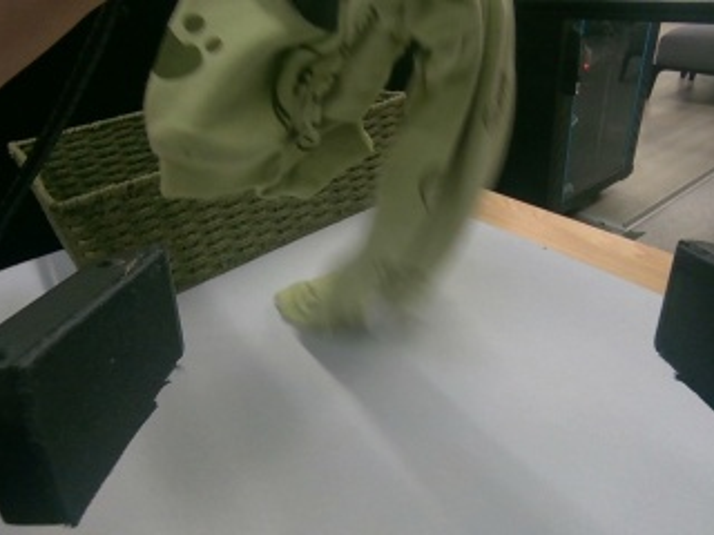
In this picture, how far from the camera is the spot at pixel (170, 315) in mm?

roughly 87 millimetres

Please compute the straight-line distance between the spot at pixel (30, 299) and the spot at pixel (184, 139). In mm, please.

roughly 434 millimetres

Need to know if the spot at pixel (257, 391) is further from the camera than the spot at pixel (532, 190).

nope

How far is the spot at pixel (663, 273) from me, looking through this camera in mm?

roughly 451 millimetres

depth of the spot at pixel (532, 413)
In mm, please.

roughly 314 millimetres

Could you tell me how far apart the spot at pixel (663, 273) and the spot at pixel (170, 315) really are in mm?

roughly 491 millimetres

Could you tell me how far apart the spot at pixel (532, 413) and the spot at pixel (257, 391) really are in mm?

roughly 195 millimetres

